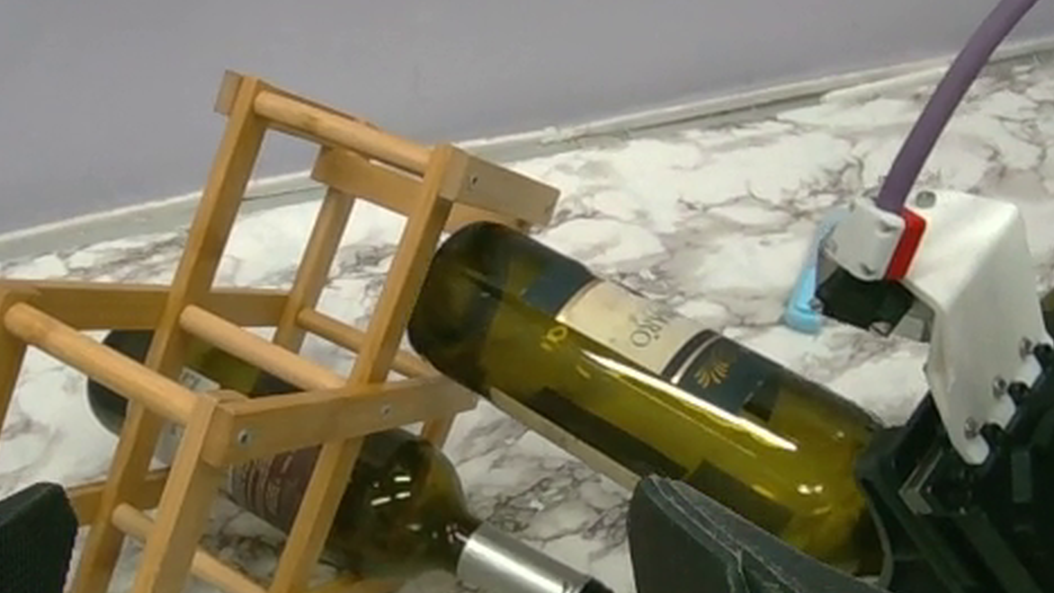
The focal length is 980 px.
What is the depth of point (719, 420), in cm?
35.6
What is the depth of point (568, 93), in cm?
77.6
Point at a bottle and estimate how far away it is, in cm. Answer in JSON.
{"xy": [615, 377], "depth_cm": 38.3}
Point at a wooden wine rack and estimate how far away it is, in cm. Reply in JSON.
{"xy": [444, 186], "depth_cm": 39.8}
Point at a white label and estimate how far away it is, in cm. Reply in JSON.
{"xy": [609, 314], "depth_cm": 39.5}
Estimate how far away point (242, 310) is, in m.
0.509
